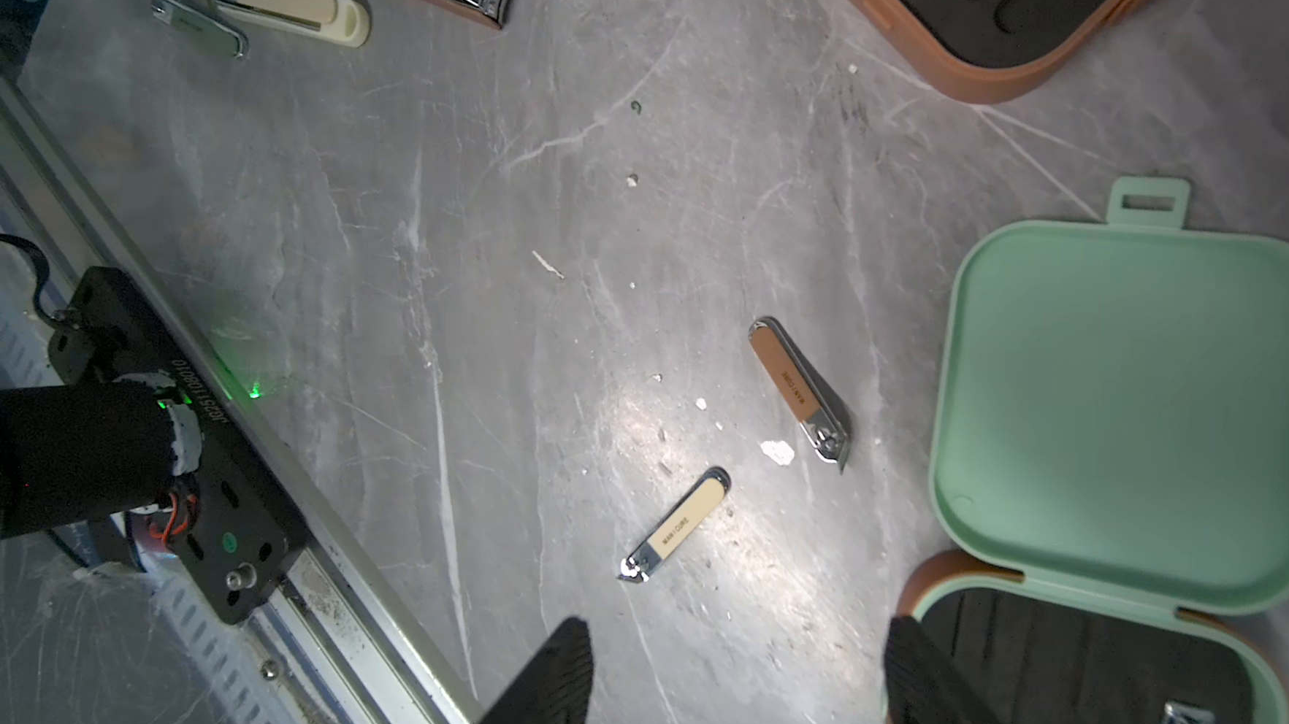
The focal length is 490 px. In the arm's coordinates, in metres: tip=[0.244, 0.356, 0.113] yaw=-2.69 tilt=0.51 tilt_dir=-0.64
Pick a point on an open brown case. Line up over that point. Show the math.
Open brown case: at (978, 83)
Going straight down, the gripper lands at: (779, 504)
Gap right in the picture ≈ 0.065 m
Gap up in the picture ≈ 0.135 m
Picture right, in the arm's axes = (cos(yaw), sin(yaw)) = (cos(-2.69), sin(-2.69)) = (-0.900, -0.436)
Picture up, in the arm's axes = (-sin(yaw), cos(yaw)) = (0.436, -0.900)
Move = gap right · picture right + gap up · picture up = 0.065 · (-0.900, -0.436) + 0.135 · (0.436, -0.900) = (0.000, -0.150) m
New position = tip + move = (0.244, 0.356) + (0.000, -0.150) = (0.244, 0.206) m
Distance to move = √(0.000² + (-0.150)²) = 0.150 m
Lined up to begin with (within 0.02 m)? 0.150 ≥ 0.02, so no
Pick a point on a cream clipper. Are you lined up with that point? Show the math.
Cream clipper: at (678, 522)
Going straight down, the gripper lands at: (779, 504)
Gap right in the picture ≈ -0.040 m
Gap up in the picture ≈ -0.007 m
Picture right, in the arm's axes = (cos(yaw), sin(yaw)) = (cos(-2.69), sin(-2.69)) = (-0.900, -0.436)
Picture up, in the arm's axes = (-sin(yaw), cos(yaw)) = (0.436, -0.900)
Move = gap right · picture right + gap up · picture up = -0.040 · (-0.900, -0.436) + (-0.007) · (0.436, -0.900) = (0.033, 0.024) m
New position = tip + move = (0.244, 0.356) + (0.033, 0.024) = (0.277, 0.380) m
Distance to move = √(0.033² + 0.024²) = 0.041 m
Lined up (within 0.02 m)? 0.041 ≥ 0.02, so no
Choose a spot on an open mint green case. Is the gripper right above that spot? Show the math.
Open mint green case: at (1137, 407)
Going straight down, the gripper lands at: (779, 504)
Gap right in the picture ≈ 0.118 m
Gap up in the picture ≈ 0.039 m
Picture right, in the arm's axes = (cos(yaw), sin(yaw)) = (cos(-2.69), sin(-2.69)) = (-0.900, -0.436)
Picture up, in the arm's axes = (-sin(yaw), cos(yaw)) = (0.436, -0.900)
Move = gap right · picture right + gap up · picture up = 0.118 · (-0.900, -0.436) + 0.039 · (0.436, -0.900) = (-0.089, -0.087) m
New position = tip + move = (0.244, 0.356) + (-0.089, -0.087) = (0.155, 0.269) m
Distance to move = √((-0.089)² + (-0.087)²) = 0.124 m
Lined up (within 0.02 m)? 0.124 ≥ 0.02, so no
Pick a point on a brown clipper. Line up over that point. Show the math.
Brown clipper: at (801, 392)
Going straight down, the gripper lands at: (779, 504)
Gap right in the picture ≈ 0.008 m
Gap up in the picture ≈ 0.043 m
Picture right, in the arm's axes = (cos(yaw), sin(yaw)) = (cos(-2.69), sin(-2.69)) = (-0.900, -0.436)
Picture up, in the arm's axes = (-sin(yaw), cos(yaw)) = (0.436, -0.900)
Move = gap right · picture right + gap up · picture up = 0.008 · (-0.900, -0.436) + 0.043 · (0.436, -0.900) = (0.012, -0.042) m
New position = tip + move = (0.244, 0.356) + (0.012, -0.042) = (0.256, 0.314) m
Distance to move = √(0.012² + (-0.042)²) = 0.044 m
Lined up to begin with (within 0.02 m)? 0.044 ≥ 0.02, so no
